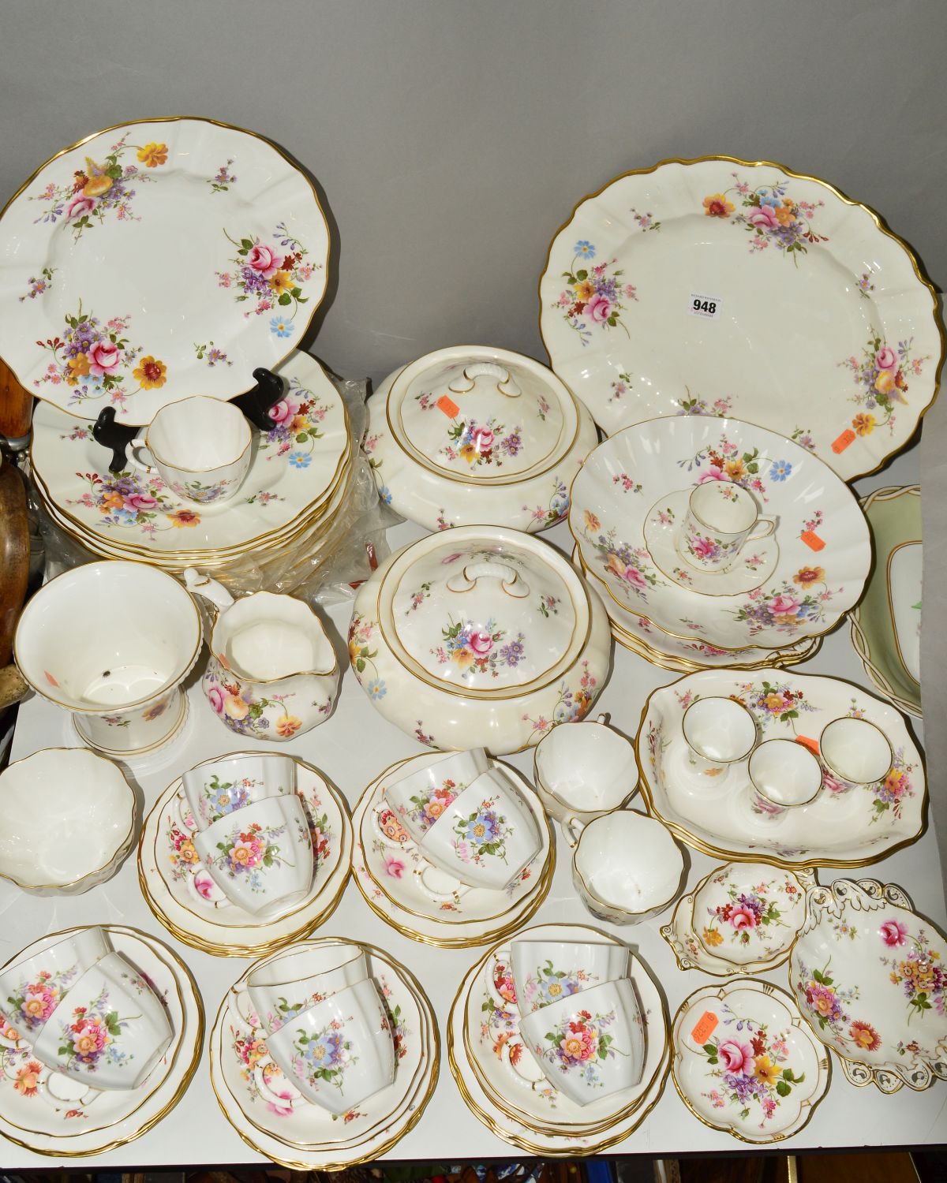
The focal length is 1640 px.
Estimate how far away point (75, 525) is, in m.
1.329
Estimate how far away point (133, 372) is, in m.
1.353
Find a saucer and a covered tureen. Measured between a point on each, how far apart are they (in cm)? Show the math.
Saucer: pixel (312, 1123), depth ≈ 119.0 cm
Covered tureen: pixel (478, 640), depth ≈ 129.2 cm
Gap across the image ≈ 36.9 cm
Depth gap = 129.2 − 119.0 = 10.2 cm
Distance = √(gap across the image² + depth gap²) = √(36.9² + 10.2²) = 38.3 cm
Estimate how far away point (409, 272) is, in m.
1.446
